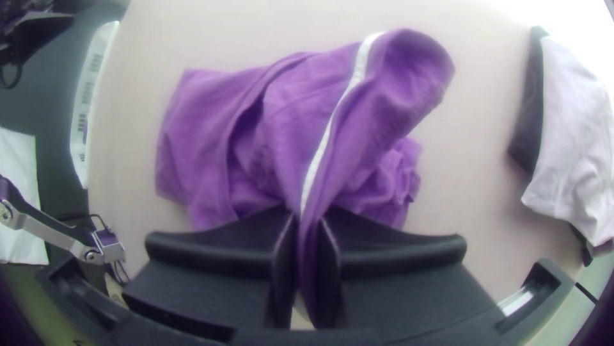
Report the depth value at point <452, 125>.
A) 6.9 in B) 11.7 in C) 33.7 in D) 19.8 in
A
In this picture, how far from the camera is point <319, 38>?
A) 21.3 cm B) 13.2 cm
A
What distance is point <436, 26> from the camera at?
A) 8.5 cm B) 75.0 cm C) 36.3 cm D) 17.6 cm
D
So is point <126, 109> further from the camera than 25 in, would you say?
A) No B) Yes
A
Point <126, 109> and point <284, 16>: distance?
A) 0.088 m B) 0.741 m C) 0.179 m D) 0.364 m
D
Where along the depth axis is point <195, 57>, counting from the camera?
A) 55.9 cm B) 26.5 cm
B
